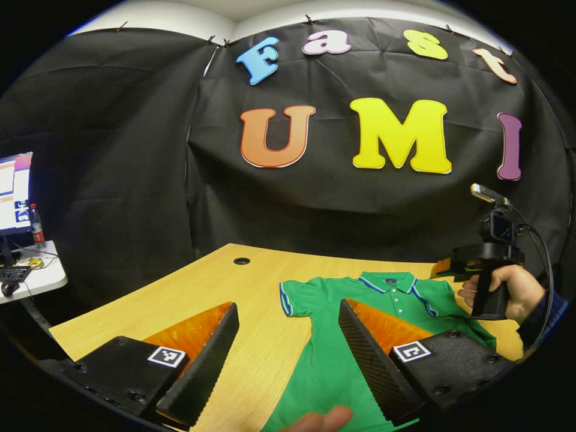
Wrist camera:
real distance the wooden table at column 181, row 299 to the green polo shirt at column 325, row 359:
0.327 metres
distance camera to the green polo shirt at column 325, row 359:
0.209 metres
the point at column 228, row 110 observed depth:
0.661 metres
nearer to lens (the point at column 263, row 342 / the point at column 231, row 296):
The point at column 263, row 342
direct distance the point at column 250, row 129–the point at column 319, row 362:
0.781 metres
